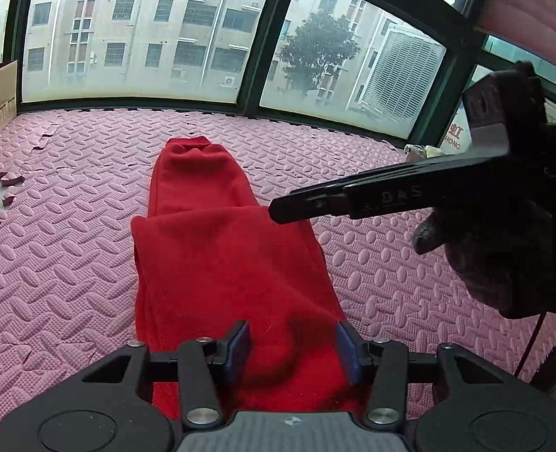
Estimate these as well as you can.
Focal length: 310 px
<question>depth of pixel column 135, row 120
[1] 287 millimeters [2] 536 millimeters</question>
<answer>2</answer>
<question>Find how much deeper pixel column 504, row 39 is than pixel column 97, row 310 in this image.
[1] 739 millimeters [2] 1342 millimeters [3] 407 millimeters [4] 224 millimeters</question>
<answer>3</answer>
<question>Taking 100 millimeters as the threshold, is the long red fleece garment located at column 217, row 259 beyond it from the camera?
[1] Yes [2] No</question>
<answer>1</answer>
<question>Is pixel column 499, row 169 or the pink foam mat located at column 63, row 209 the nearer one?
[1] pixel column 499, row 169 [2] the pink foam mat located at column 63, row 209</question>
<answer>1</answer>
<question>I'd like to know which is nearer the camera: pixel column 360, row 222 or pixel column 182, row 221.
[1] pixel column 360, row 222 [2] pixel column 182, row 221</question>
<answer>2</answer>
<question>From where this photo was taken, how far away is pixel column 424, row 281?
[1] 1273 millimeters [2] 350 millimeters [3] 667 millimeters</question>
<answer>2</answer>
